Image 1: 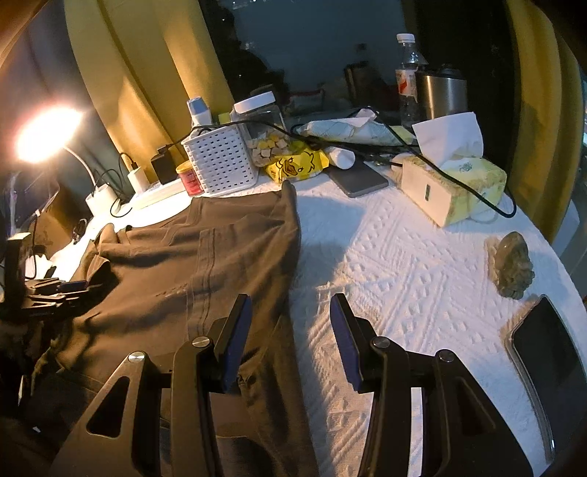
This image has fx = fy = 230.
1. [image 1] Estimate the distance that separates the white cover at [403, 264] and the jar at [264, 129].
271 millimeters
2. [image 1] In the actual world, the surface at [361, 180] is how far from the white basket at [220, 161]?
221 millimeters
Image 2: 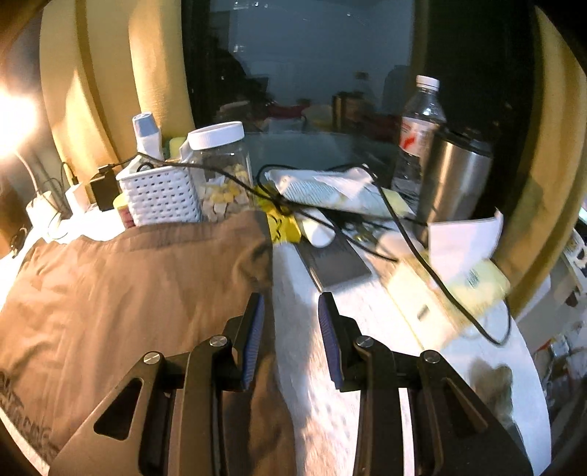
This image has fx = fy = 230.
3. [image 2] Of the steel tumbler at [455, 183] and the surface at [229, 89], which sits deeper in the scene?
The surface at [229, 89]
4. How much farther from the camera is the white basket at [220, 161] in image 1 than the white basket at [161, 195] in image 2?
110 millimeters
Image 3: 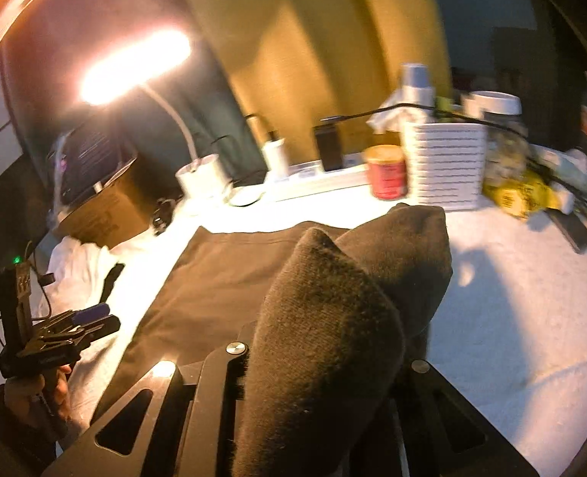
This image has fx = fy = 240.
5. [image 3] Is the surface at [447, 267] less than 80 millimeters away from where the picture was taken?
No
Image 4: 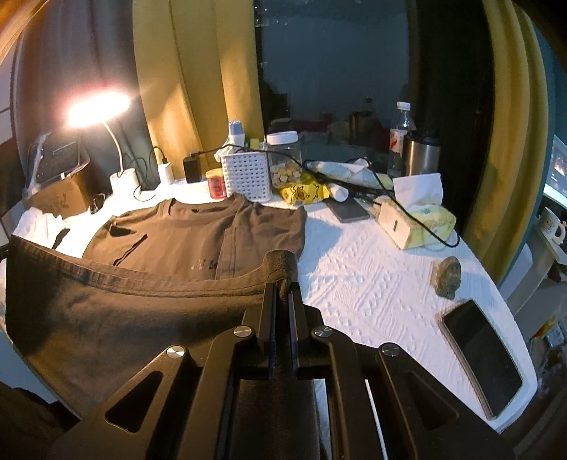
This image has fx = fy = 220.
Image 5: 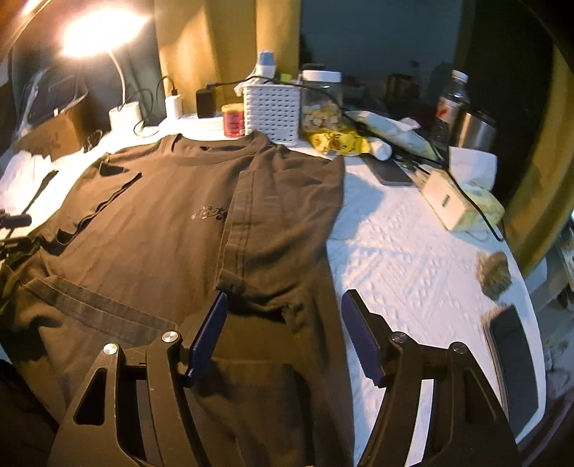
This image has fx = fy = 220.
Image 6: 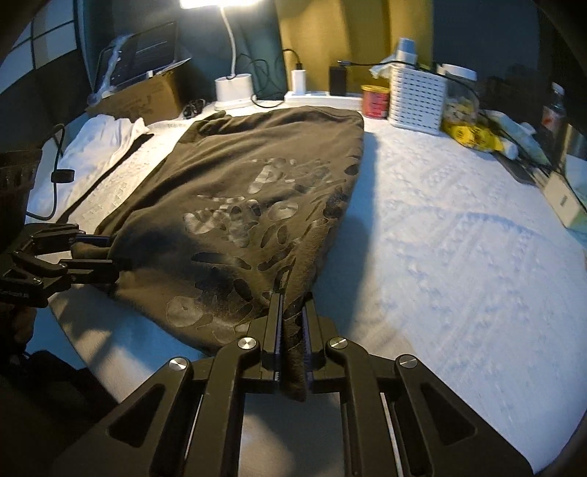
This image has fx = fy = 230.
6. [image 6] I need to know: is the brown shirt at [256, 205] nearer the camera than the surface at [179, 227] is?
No
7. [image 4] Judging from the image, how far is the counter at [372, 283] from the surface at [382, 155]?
614 millimeters
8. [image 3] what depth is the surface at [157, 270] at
351 millimeters
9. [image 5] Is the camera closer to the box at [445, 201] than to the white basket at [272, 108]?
Yes
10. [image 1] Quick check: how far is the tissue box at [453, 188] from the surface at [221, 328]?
229 millimeters
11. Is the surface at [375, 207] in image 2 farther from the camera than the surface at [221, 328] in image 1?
Yes
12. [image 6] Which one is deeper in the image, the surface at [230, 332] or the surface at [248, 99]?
The surface at [248, 99]
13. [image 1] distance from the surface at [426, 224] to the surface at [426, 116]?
196 millimeters
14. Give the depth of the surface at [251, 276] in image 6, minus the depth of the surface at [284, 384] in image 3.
86 millimeters
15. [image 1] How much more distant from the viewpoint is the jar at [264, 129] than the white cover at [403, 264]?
124 millimeters
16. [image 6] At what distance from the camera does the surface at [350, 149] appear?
227 millimeters
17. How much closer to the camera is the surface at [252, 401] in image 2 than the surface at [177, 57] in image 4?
204 millimeters
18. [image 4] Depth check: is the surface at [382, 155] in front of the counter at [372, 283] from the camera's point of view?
No
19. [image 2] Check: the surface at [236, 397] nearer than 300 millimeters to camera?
Yes
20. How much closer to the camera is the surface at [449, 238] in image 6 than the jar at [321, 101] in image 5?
155 millimeters
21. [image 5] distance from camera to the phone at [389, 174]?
318 millimeters
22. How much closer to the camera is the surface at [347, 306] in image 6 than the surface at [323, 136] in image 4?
554 millimeters
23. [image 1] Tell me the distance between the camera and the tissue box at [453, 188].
179 millimeters
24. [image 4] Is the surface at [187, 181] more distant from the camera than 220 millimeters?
Yes
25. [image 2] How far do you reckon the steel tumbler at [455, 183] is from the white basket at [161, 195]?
345 millimeters
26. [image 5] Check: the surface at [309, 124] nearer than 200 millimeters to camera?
No
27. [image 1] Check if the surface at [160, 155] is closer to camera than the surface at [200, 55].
No
